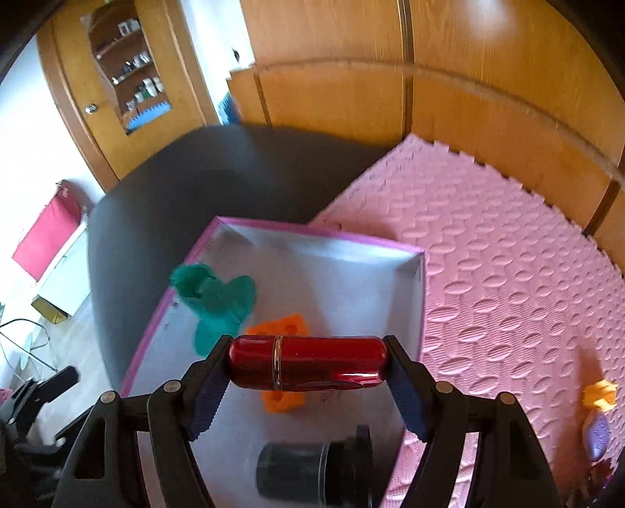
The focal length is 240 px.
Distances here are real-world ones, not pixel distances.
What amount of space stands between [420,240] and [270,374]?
183 mm

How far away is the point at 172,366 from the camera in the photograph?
165mm

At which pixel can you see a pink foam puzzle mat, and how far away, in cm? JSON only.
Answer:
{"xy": [507, 253], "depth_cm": 18.6}

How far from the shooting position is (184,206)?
14.30 inches

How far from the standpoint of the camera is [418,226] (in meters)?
0.219

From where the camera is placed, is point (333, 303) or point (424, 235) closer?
point (333, 303)

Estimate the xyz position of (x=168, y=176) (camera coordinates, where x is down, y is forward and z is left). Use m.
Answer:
(-0.232, 0.471, 0.331)

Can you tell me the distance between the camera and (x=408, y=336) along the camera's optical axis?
15.2 centimetres

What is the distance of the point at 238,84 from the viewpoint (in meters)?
0.503

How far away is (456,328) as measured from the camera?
0.520ft

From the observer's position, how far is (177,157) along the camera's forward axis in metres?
0.539

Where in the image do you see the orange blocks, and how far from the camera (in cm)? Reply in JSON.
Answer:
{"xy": [284, 402], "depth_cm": 13.4}

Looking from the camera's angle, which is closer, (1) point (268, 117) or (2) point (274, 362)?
(2) point (274, 362)

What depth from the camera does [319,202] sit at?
0.295 meters

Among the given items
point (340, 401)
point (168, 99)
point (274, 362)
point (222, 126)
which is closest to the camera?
point (274, 362)

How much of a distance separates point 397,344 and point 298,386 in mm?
48

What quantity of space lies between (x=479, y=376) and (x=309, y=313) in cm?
14.3

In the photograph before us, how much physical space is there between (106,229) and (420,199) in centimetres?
61.8

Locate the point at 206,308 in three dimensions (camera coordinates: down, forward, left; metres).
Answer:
(0.022, 0.139, 0.063)
